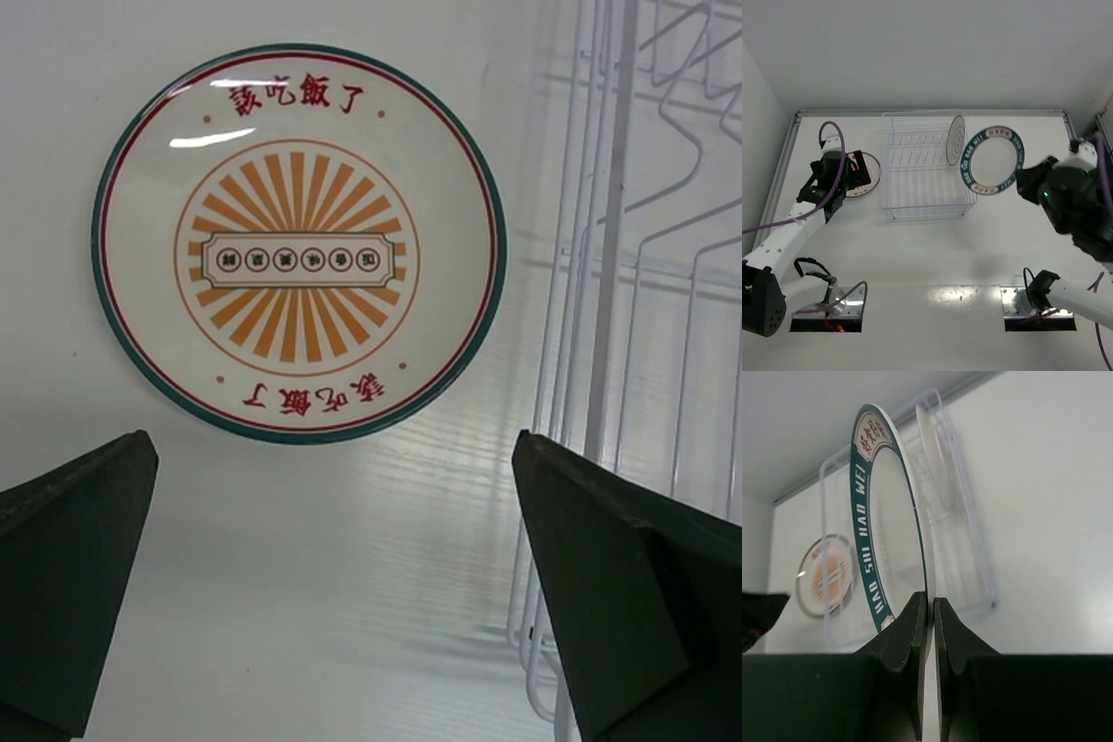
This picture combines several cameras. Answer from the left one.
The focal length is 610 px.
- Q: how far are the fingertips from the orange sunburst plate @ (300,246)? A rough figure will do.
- 18 centimeters
